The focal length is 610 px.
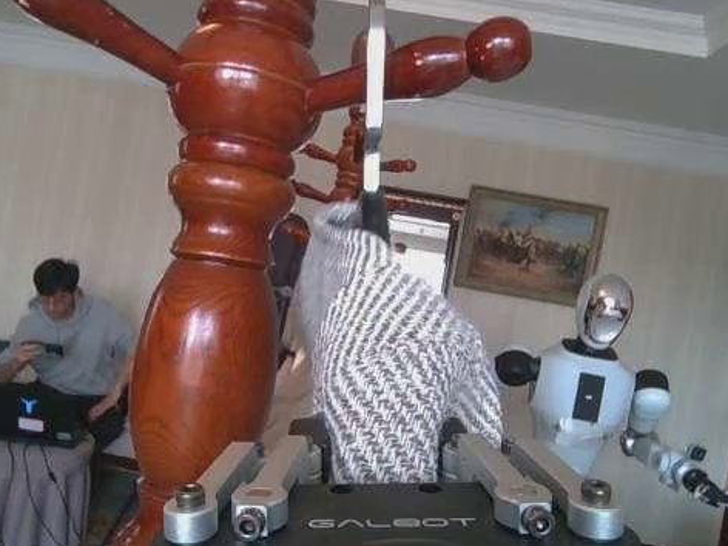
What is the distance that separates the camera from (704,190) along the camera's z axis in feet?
11.992

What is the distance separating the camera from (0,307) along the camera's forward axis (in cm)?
365.7

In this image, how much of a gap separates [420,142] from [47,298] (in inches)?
87.42

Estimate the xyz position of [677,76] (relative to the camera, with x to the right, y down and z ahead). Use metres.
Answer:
(1.477, -0.926, 2.933)

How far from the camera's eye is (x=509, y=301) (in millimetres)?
3634

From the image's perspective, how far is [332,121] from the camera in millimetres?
3649

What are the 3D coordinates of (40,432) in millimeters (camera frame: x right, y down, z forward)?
(-1292, 639, 2352)

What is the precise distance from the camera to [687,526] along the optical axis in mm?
3570

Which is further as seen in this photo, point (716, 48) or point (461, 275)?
point (461, 275)

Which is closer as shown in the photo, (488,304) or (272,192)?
(272,192)

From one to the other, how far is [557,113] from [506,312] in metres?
1.211

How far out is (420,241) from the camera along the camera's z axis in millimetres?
3593

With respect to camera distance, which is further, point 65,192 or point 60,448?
point 65,192

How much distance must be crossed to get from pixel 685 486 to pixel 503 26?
176.7 centimetres

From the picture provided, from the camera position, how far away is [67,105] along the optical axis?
146.15 inches

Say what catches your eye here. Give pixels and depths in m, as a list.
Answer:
- red wooden coat stand (222, 298): 0.324 m

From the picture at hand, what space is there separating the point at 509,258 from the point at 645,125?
3.641 feet

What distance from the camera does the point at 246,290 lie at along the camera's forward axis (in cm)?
33.2
